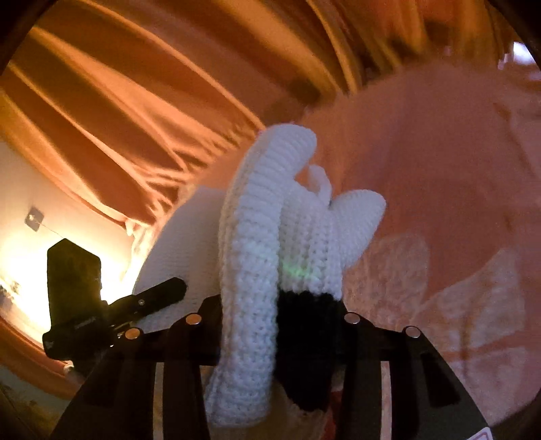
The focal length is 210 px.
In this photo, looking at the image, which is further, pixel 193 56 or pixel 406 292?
pixel 193 56

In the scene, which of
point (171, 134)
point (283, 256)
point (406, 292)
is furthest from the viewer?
point (171, 134)

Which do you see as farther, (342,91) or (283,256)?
(342,91)

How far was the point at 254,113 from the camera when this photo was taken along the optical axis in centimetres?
39.1

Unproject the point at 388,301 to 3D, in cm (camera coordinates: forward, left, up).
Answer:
(16.7, -11.4, -7.4)

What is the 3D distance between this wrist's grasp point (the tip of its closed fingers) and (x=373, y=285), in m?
0.121

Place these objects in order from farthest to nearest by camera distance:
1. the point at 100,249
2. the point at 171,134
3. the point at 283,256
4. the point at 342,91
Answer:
the point at 100,249, the point at 171,134, the point at 342,91, the point at 283,256

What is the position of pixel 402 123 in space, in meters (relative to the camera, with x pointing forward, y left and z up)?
(0.253, -0.209, 0.159)

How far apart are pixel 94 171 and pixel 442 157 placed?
890mm

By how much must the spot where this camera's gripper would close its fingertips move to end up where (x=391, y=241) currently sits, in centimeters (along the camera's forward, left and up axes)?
(6.7, -12.8, 1.7)

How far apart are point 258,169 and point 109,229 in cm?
97.6

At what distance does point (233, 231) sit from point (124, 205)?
29.45 inches

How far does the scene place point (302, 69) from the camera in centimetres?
33.1

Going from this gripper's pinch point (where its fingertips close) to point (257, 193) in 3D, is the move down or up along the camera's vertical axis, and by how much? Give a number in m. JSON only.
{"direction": "up", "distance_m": 0.049}

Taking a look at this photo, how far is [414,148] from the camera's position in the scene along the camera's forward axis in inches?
8.81

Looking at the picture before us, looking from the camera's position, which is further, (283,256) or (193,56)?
(193,56)

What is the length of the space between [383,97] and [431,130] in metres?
0.138

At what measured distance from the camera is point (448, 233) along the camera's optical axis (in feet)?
0.503

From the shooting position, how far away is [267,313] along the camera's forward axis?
0.247ft

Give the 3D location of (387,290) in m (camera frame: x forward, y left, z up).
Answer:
(0.173, -0.114, -0.066)

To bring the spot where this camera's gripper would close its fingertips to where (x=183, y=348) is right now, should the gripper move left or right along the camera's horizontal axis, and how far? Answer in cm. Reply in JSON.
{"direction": "left", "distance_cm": 3.2}

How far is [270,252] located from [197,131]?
1.650ft

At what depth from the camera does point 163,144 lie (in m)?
0.516

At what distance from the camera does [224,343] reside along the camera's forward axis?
0.069 meters

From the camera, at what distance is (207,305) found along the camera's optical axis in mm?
88

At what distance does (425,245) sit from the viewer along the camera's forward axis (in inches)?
6.56

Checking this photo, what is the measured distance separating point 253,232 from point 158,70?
497 millimetres
